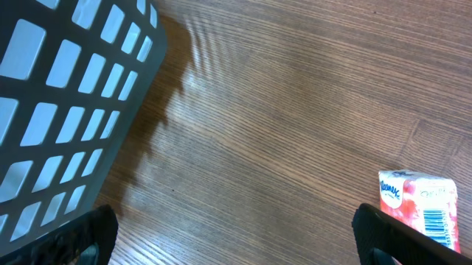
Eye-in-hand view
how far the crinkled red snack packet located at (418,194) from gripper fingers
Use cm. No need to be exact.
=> 14 cm
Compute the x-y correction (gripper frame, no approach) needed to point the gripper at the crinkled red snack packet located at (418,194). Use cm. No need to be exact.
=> 13 cm to the right, 4 cm down
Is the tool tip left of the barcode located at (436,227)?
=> yes
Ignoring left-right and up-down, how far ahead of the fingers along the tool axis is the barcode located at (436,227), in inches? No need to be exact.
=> 2 in
